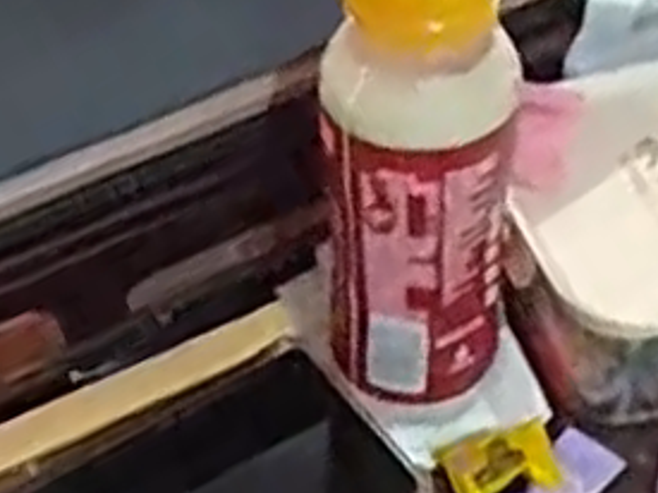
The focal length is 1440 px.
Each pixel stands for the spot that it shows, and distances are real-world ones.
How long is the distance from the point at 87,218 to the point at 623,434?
190mm

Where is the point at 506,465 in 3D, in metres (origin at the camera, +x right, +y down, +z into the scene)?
(0.057, 0.070, 0.461)

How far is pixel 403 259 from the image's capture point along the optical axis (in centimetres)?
42.2

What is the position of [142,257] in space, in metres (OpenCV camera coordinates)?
(-0.060, 0.003, 0.463)

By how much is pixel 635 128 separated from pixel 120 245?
17.6 centimetres

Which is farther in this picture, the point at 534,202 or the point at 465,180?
the point at 534,202

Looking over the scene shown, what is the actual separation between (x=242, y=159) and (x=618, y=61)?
0.460 feet

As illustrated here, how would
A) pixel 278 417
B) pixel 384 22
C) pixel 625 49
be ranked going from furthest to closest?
pixel 278 417
pixel 625 49
pixel 384 22

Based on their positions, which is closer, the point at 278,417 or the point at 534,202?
the point at 534,202

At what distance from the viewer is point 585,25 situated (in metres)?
0.486

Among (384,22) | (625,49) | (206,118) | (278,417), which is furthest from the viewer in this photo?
(278,417)

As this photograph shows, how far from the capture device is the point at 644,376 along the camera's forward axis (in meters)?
0.485

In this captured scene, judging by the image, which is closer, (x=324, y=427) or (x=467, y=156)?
(x=467, y=156)

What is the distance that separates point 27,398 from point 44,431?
14 millimetres

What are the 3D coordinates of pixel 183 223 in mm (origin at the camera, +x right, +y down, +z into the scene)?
(-47, -7, 464)

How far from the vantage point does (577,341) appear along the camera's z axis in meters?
0.480

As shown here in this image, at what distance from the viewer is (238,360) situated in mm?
505

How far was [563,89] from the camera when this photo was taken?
0.495m

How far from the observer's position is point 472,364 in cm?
47.3

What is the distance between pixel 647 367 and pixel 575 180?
0.221 feet

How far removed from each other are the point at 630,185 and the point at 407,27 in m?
0.130

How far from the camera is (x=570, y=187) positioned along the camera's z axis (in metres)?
0.475

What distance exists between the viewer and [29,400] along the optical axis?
0.488m
